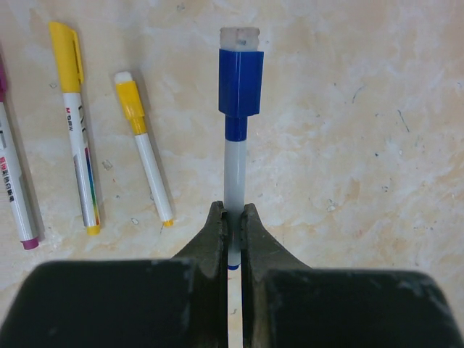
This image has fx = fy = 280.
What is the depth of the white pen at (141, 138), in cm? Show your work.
True size ~ 11.3 cm
Opposite edges: (121, 72), (168, 226)
Size in the image = sqrt((168 - 121)**2 + (226 - 72)**2) = 161 px
Distance = focal length * true size / size in the image = 280 * 11.3 / 161 = 19.7 cm
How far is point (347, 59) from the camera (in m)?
0.230
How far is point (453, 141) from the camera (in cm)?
27.1
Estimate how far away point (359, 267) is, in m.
0.276
